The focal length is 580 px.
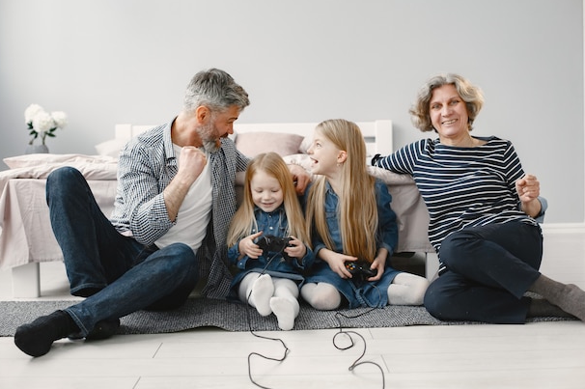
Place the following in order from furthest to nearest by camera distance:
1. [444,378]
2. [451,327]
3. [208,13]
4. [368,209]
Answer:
[208,13] → [368,209] → [451,327] → [444,378]

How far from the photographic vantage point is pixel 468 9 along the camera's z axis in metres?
4.03

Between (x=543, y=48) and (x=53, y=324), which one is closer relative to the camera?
(x=53, y=324)

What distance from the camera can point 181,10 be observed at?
3.97 metres

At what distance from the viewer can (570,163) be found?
4089 millimetres

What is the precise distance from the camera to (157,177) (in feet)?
6.19

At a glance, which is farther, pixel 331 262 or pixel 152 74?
pixel 152 74

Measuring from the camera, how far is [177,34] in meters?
3.98

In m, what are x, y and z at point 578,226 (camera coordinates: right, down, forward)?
(2.03, 0.23, 4.12)

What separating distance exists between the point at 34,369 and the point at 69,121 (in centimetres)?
291

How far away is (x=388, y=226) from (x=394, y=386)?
908 millimetres

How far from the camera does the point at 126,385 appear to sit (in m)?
1.25

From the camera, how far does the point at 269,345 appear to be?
4.98 ft

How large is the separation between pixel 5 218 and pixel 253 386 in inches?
53.6

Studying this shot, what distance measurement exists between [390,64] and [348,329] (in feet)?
9.03

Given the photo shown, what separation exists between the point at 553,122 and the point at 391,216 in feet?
8.42

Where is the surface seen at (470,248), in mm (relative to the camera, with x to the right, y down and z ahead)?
(519, 157, 1694)

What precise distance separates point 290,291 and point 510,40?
3.04 metres

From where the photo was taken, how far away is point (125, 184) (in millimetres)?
1845

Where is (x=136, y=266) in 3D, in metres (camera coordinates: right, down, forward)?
(-0.43, 0.20, 1.62)

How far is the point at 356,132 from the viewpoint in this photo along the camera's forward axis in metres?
2.03

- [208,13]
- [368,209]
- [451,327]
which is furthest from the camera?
[208,13]

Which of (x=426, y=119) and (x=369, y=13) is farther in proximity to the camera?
(x=369, y=13)
